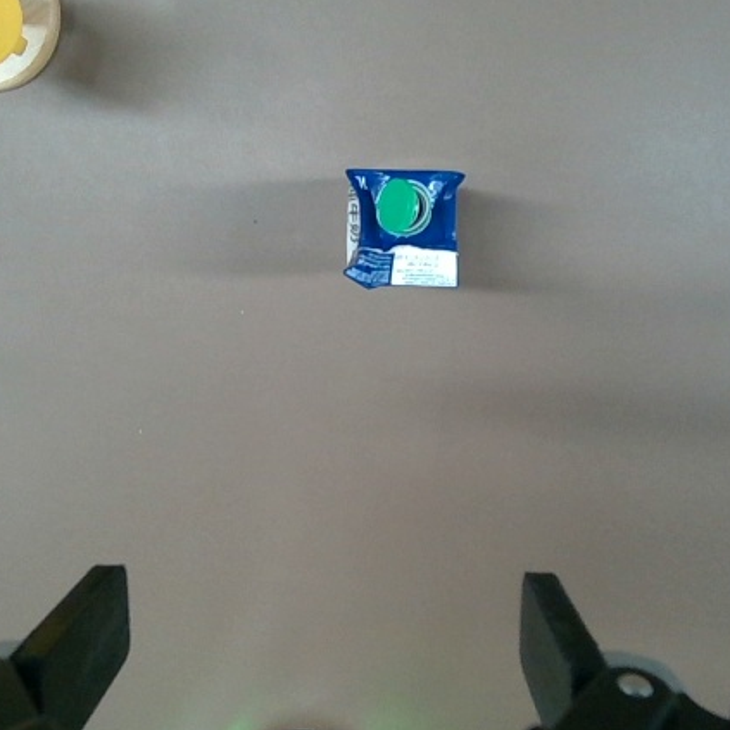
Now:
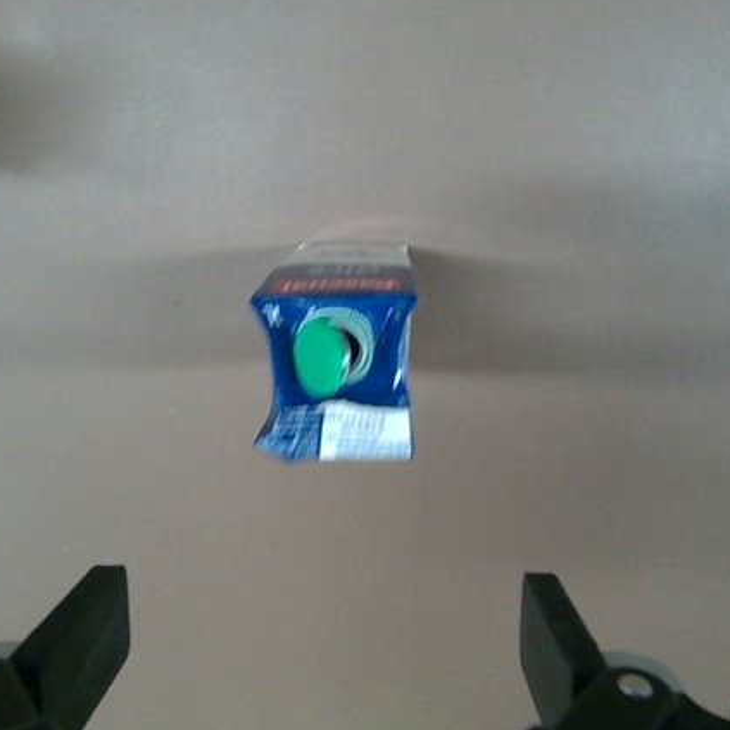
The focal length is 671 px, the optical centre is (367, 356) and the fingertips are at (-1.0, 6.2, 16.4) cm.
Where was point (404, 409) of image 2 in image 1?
[453, 253]
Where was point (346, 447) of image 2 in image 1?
[409, 279]
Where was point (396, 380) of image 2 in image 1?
[447, 233]
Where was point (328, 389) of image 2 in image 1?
[400, 230]
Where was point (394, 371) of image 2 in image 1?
[446, 226]
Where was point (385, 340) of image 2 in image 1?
[441, 203]
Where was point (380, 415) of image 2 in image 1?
[435, 256]
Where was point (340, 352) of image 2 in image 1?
[413, 202]
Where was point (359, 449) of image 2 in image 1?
[419, 280]
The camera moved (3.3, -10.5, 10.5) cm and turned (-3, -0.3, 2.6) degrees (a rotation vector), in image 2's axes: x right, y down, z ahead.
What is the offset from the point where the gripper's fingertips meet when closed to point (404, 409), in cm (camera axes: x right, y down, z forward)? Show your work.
Same point in image 1: (453, 253)
Lens distortion: small
Without the rotation = (453, 253) rotated by (3, 0.3, -2.6) degrees = (452, 213)
Parallax in y = 213 - 409 = -196 px
Pixels from centre = 213 - 356 = -143 px
Depth = (focal length * move down - pixels from centre * move ahead) / parallax = (671 * (-10.5) - (-143) * 10.5) / (-196) = (-7045.5 - (-1501.5)) / (-196) = -5544 / (-196) = 28.3 cm
Right of the camera = (x - centre x) * depth / focal length = (404 - 367) * 28.3 / 671 = 1.6 cm
Down from the camera = (y - centre y) * depth / focal length = (409 - 356) * 28.3 / 671 = 2.2 cm
Offset = (right, down, depth) - fingertips = (1.6, 2.2, 28.3) - (-1.0, 6.2, 16.4) = (2.6, -4.0, 11.9) cm
Between the fingers? no
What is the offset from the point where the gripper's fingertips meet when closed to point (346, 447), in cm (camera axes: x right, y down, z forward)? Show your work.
Same point in image 1: (409, 279)
Lens distortion: small
Without the rotation = (409, 279) rotated by (3, 0.3, -2.6) degrees = (408, 241)
Parallax in y = 241 - 447 = -206 px
Pixels from centre = 241 - 356 = -115 px
Depth = (focal length * move down - pixels from centre * move ahead) / parallax = (671 * (-10.5) - (-115) * 10.5) / (-206) = (-7045.5 - (-1207.5)) / (-206) = -5838 / (-206) = 28.3 cm
Right of the camera = (x - centre x) * depth / focal length = (346 - 367) * 28.3 / 671 = -0.9 cm
Down from the camera = (y - centre y) * depth / focal length = (447 - 356) * 28.3 / 671 = 3.8 cm
Offset = (right, down, depth) - fingertips = (-0.9, 3.8, 28.3) - (-1.0, 6.2, 16.4) = (0.1, -2.4, 11.9) cm
Between the fingers? no
